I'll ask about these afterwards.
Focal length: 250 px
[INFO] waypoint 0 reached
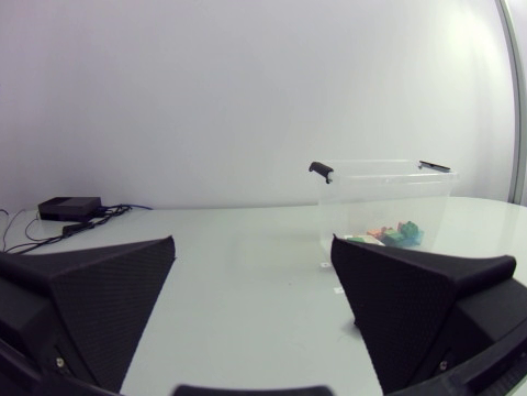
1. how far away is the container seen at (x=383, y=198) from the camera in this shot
38.1 centimetres
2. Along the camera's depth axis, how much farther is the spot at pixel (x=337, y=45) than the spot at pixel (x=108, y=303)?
62.9 centimetres
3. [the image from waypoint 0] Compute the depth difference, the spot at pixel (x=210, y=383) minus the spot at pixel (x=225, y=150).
-55.0 centimetres
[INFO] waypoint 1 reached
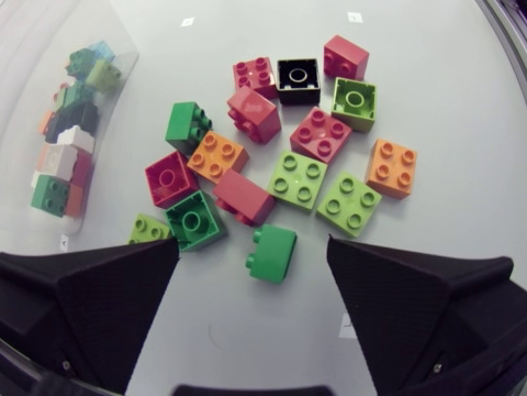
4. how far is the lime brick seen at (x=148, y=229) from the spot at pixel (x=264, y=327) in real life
10.9 centimetres
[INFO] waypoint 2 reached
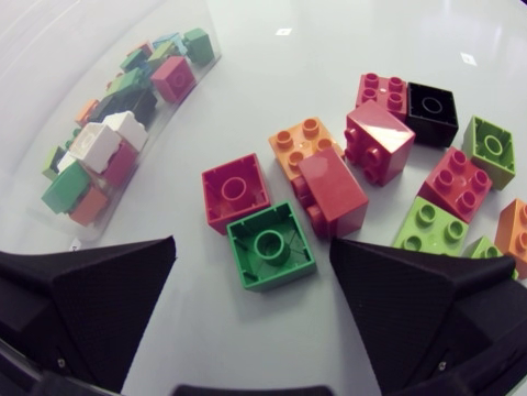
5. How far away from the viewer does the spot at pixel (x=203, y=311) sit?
12.1 centimetres
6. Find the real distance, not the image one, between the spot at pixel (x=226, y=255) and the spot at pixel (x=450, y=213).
11.8 centimetres
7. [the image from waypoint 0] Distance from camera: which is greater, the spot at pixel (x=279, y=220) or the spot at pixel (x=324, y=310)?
the spot at pixel (x=279, y=220)
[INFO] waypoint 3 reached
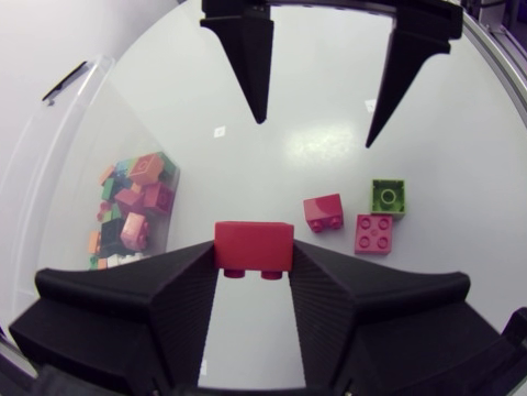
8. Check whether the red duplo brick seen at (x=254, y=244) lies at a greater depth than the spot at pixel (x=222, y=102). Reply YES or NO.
NO
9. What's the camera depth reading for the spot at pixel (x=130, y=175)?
21.8 centimetres
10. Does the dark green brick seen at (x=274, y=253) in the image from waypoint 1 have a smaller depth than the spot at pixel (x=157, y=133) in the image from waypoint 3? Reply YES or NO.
YES
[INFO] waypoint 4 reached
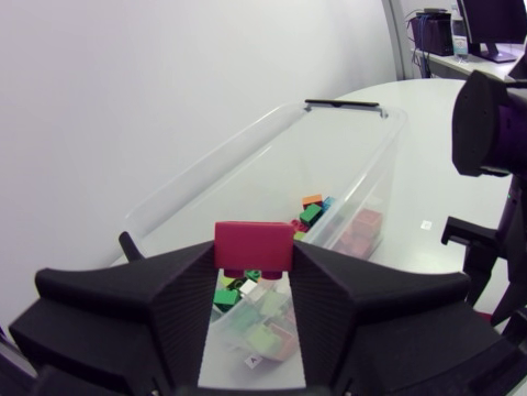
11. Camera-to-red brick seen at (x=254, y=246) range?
10.3 centimetres
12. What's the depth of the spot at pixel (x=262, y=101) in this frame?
64.2 centimetres
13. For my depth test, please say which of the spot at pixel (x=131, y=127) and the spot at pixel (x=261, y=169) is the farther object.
the spot at pixel (x=131, y=127)
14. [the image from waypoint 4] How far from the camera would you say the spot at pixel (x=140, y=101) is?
42.9 centimetres
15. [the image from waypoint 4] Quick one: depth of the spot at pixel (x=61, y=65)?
29.0 centimetres
